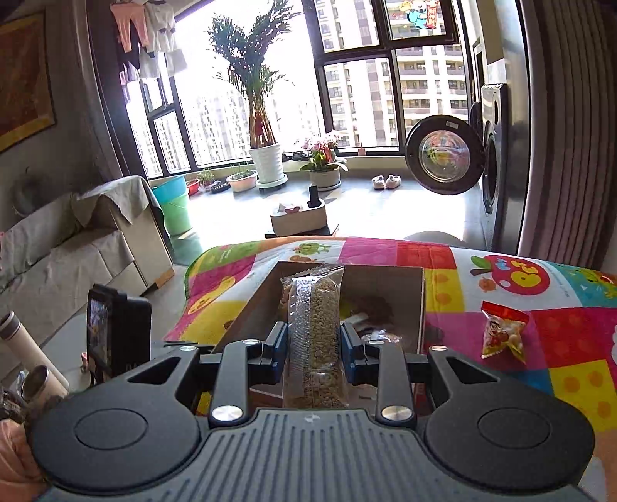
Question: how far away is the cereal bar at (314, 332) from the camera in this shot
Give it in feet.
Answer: 0.4 feet

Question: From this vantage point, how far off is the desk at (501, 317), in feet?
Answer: 1.0 feet

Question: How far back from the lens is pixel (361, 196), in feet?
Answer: 7.2 feet

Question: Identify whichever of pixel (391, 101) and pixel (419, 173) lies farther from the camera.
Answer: Pixel (391, 101)

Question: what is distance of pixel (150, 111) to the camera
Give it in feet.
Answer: 10.7 feet

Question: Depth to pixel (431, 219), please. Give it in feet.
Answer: 5.6 feet

